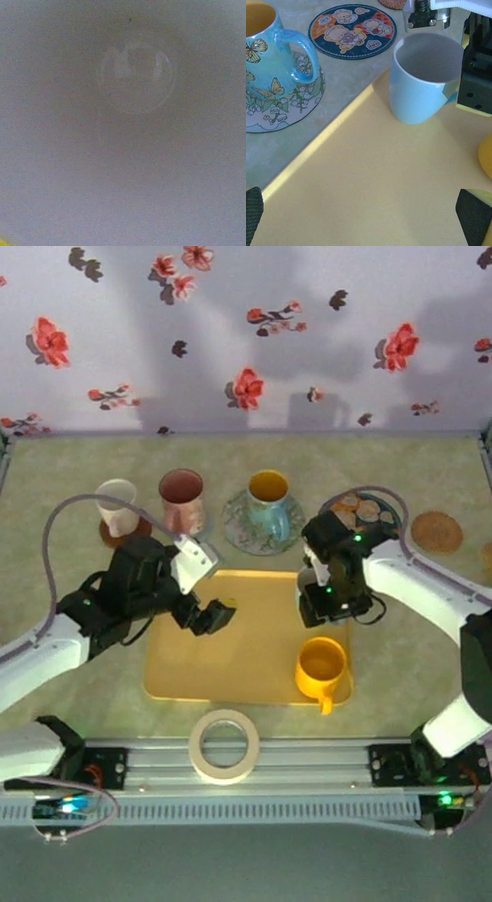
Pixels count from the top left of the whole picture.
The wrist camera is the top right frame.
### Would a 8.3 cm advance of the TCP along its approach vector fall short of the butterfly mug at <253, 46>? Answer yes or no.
yes

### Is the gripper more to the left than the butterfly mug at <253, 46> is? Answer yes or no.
no

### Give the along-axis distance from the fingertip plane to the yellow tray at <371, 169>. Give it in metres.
The remaining forward travel before the fingers are even with the yellow tray at <371, 169> is 0.130 m.

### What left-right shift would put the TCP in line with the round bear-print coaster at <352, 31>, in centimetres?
Seen from the wrist camera, the round bear-print coaster at <352, 31> is offset from the fingertips by 1.6 cm to the left.

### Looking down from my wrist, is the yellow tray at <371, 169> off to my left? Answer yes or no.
no

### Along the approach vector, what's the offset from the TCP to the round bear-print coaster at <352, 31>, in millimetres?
Moving straight along its axis, the tool tip reaches the level of the round bear-print coaster at <352, 31> after 382 mm.

